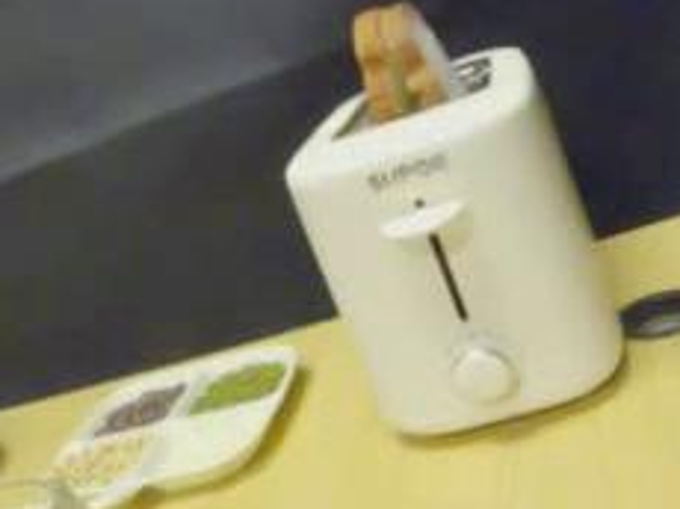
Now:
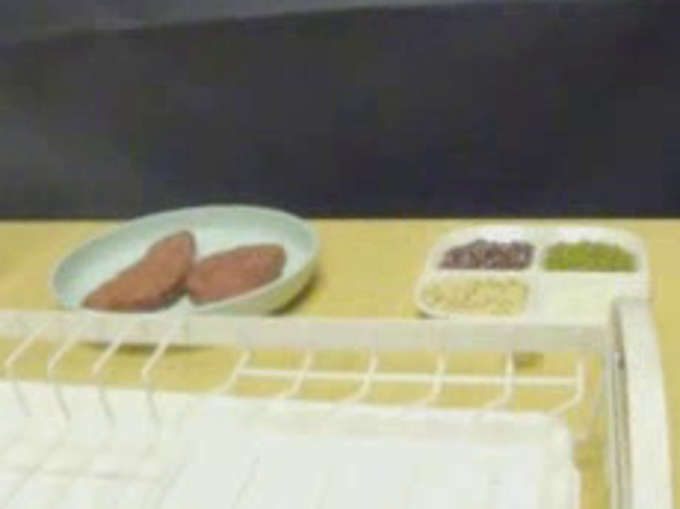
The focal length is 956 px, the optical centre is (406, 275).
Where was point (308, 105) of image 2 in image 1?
[11, 280]
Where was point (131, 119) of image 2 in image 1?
out of view
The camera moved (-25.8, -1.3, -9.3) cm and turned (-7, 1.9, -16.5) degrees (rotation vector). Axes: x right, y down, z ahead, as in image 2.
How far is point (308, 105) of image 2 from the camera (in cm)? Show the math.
Match in image 1: (11, 280)
Lens distortion: too large to triangulate
Estimated depth ≈ 86.7 cm
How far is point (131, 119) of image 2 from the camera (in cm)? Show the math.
Match in image 1: out of view, so can't triangulate
Estimated depth ≈ 88.8 cm
